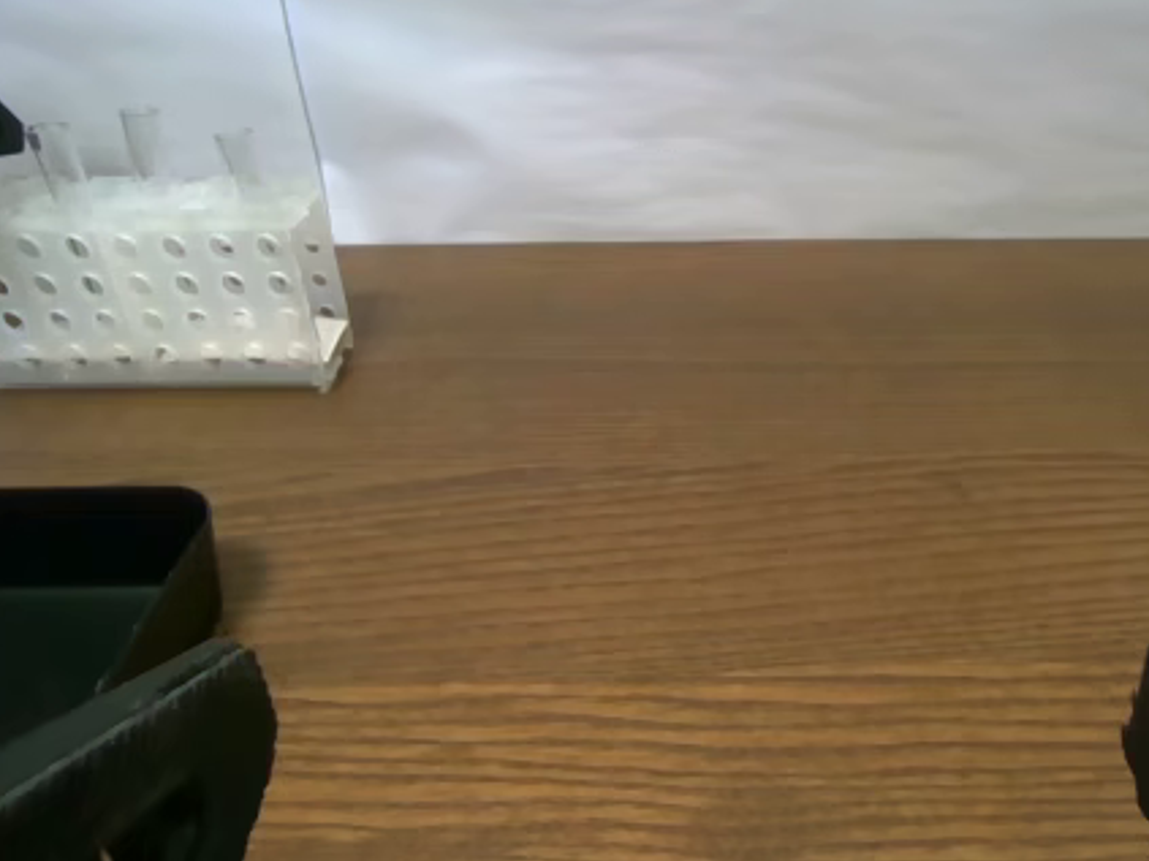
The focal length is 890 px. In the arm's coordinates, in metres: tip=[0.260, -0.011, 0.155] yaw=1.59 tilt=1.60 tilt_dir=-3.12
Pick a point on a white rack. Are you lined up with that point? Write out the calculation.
White rack: pixel (131, 281)
Spot straight below the gripper: below the image
Gap right in the image ≈ -0.291 m
Gap up in the image ≈ 0.301 m
Image right, in the arm's axes = (cos(yaw), sin(yaw)) = (cos(1.59), sin(1.59)) = (-0.019, 1.000)
Image up, in the arm's axes = (-sin(yaw), cos(yaw)) = (-1.000, -0.019)
Move = gap right · image right + gap up · image up = -0.291 · (-0.019, 1.000) + 0.301 · (-1.000, -0.019) = (-0.295, -0.297) m
Goal = tip + move = (0.260, -0.011) + (-0.295, -0.297) = (-0.035, -0.308) m
Length of the move = √((-0.295)² + (-0.297)²) = 0.419 m
Lined up (within 0.02 m)? 0.419 ≥ 0.02, so no
